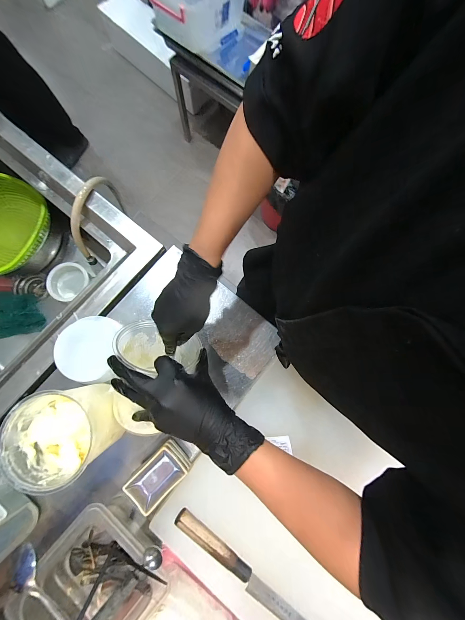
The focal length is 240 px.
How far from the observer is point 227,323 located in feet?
1.589

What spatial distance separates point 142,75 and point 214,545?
97.39 inches

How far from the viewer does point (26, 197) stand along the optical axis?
81.7 centimetres

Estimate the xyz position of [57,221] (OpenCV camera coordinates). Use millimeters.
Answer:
(-566, -285, 775)

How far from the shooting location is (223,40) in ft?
3.425

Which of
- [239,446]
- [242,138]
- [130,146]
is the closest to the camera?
[242,138]

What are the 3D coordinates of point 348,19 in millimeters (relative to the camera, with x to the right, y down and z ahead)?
(77, -192, 158)

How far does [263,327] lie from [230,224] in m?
0.254

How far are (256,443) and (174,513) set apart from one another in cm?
27.6

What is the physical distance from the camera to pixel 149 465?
0.397 metres

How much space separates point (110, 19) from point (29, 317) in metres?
1.957

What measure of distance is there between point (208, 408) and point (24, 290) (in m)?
0.859

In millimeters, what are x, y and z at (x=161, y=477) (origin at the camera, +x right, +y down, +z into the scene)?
(-119, 278, 399)

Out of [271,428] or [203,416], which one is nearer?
[203,416]

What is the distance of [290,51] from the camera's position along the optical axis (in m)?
0.198

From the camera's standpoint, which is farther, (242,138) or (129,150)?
(129,150)

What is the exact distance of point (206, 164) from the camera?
1.515m

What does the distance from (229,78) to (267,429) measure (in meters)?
1.315

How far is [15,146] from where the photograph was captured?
0.551 m

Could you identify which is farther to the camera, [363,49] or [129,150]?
[129,150]

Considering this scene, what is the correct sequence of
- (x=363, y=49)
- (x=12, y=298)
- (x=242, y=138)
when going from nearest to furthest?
1. (x=363, y=49)
2. (x=242, y=138)
3. (x=12, y=298)

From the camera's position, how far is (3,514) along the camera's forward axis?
1.129 ft

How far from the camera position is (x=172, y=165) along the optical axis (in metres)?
1.466
